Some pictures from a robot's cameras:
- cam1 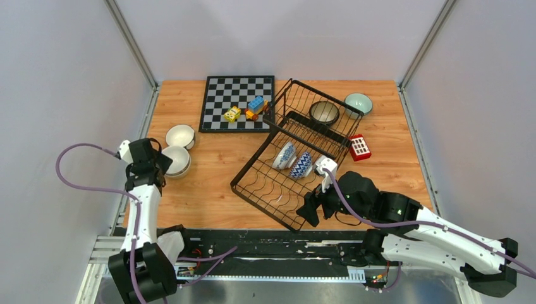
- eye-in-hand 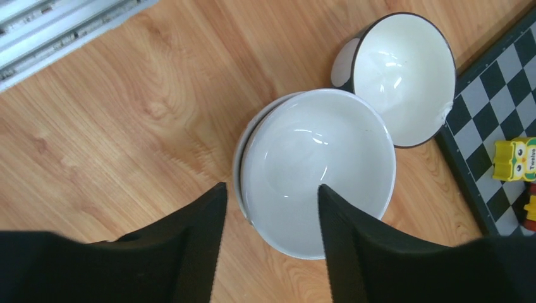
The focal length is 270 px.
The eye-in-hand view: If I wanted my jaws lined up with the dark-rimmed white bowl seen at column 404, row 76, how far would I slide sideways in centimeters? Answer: right: 12.7
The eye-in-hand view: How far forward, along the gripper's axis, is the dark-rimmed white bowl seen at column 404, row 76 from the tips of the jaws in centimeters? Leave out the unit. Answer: 15.0
